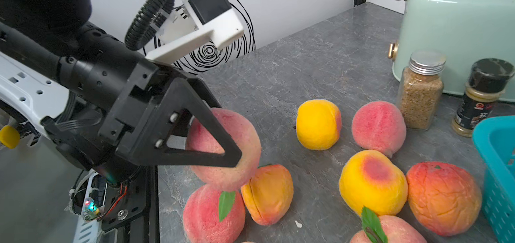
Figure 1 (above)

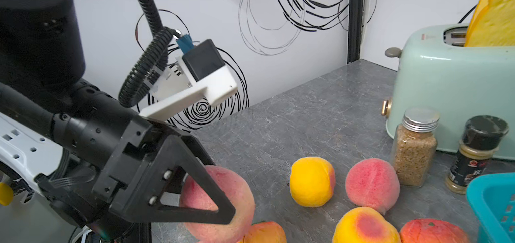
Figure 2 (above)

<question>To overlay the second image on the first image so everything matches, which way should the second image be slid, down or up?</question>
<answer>up</answer>
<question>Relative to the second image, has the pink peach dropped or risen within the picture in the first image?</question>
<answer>risen</answer>
